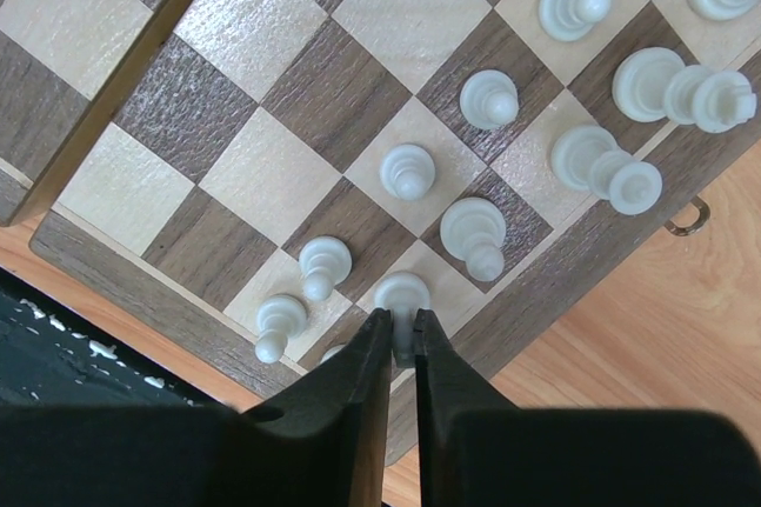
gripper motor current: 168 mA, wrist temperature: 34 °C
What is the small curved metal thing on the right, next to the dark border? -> It looks like a small metal hook, probably part of a latch.
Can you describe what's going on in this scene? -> A dark two-fingered gripper is reaching down to a pale chess piece near the corner of a wooden chessboard. Several other pale pieces stand nearby, while the squares toward the upper left are empty. The board rests on a light wooden surface, with something dark and scuffed at the lower left.
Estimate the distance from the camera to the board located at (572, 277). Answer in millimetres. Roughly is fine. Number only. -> 165
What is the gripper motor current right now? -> The gripper motor current is 168 mA.
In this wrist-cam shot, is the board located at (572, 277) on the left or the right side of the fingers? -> right
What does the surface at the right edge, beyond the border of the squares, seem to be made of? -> It looks like light brown wood with a visible grain.
